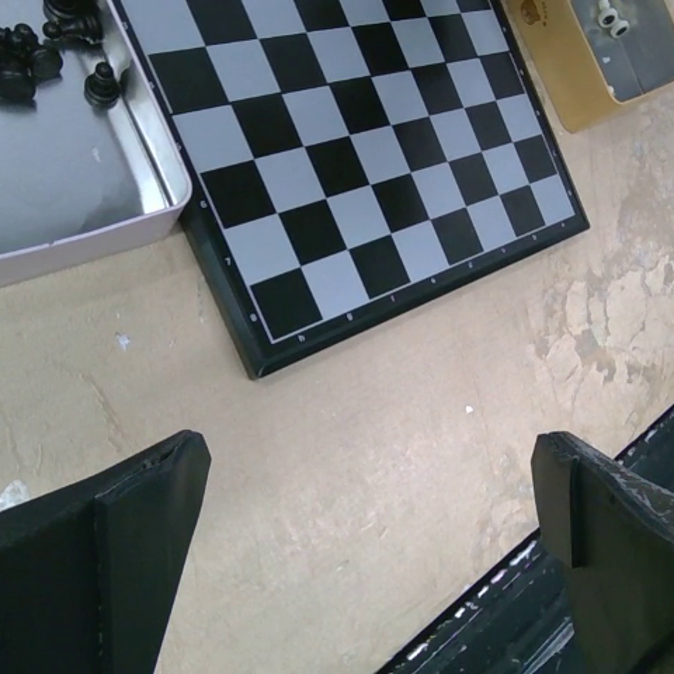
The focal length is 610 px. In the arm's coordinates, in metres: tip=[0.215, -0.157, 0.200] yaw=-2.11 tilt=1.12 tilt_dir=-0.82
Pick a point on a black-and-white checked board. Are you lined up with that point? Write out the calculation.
Black-and-white checked board: pixel (353, 106)
Spot straight below the gripper: (207, 458)
Gap right in the image ≈ 0.065 m
Gap up in the image ≈ 0.209 m
Image right, in the arm's axes = (cos(yaw), sin(yaw)) = (cos(-2.11), sin(-2.11)) = (-0.513, -0.858)
Image up, in the arm's axes = (-sin(yaw), cos(yaw)) = (0.858, -0.513)
Move = gap right * image right + gap up * image up = 0.065 * (-0.513, -0.858) + 0.209 * (0.858, -0.513) = (0.146, -0.163) m
Target = tip + move = (0.215, -0.157) + (0.146, -0.163) = (0.361, -0.320) m
Length of the move = sqrt(0.146^2 + (-0.163)^2) = 0.219 m
Lined up (within 0.02 m)? 0.219 >= 0.02, so no
